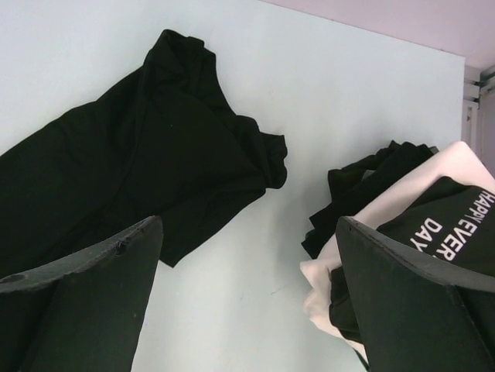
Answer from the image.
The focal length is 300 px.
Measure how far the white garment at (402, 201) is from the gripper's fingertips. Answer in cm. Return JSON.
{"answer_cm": 20.6}
